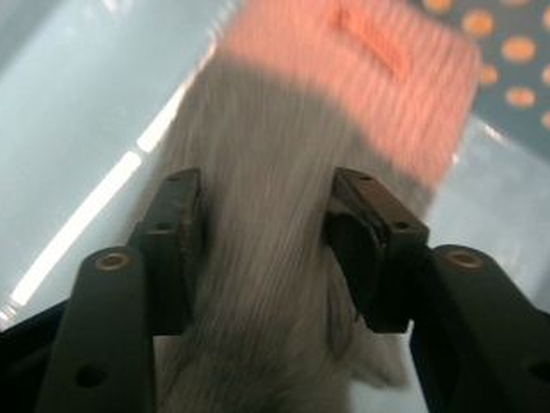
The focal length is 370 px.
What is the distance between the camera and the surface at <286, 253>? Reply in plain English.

Looking through the camera, the surface at <286, 253> is about 118 mm away.

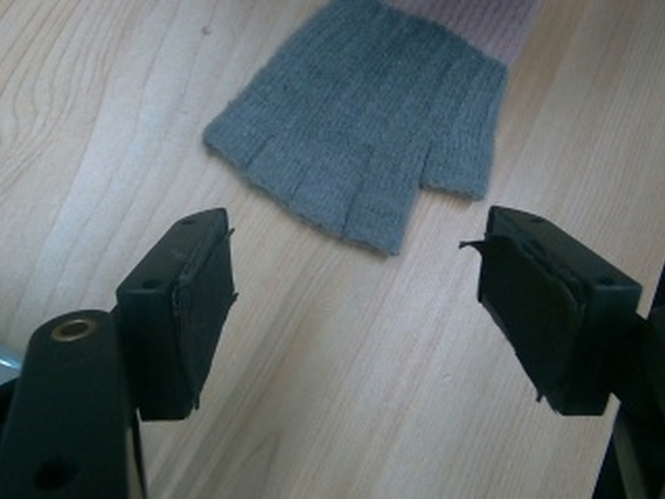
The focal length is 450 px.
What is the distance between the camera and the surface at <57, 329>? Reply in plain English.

Looking through the camera, the surface at <57, 329> is about 75 mm away.

